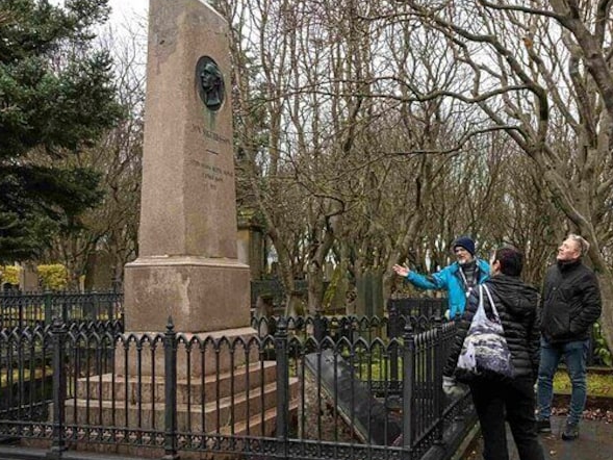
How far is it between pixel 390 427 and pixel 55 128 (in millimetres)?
13366

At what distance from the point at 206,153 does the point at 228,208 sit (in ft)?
2.29

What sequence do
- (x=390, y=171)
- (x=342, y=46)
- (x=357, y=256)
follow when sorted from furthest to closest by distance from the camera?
(x=357, y=256) → (x=390, y=171) → (x=342, y=46)

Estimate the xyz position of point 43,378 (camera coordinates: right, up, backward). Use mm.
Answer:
(-2692, -1521, -7004)

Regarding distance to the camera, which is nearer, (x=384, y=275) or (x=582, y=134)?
(x=582, y=134)

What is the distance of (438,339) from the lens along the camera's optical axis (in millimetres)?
6091

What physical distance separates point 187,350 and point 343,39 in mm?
8245

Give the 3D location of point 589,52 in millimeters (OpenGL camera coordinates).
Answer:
(3438, 2156, -7842)

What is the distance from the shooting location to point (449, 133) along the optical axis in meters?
20.3

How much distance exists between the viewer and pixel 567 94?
53.2ft

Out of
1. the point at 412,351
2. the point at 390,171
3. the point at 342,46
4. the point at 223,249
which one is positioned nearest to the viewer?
the point at 412,351

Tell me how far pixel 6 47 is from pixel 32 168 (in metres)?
3.09

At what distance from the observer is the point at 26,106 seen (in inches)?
631

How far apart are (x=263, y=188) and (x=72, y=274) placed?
16718 mm

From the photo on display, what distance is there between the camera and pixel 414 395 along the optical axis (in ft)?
17.3

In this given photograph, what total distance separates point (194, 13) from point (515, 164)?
17825mm

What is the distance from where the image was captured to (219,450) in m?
5.59

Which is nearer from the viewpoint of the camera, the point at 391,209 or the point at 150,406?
the point at 150,406

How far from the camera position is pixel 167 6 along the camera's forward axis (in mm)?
7281

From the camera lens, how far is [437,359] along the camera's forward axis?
6.00 meters

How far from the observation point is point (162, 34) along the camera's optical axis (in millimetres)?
7258

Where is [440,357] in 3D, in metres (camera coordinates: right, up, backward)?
(1.26, -1.20, -6.17)

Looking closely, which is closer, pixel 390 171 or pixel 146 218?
pixel 146 218
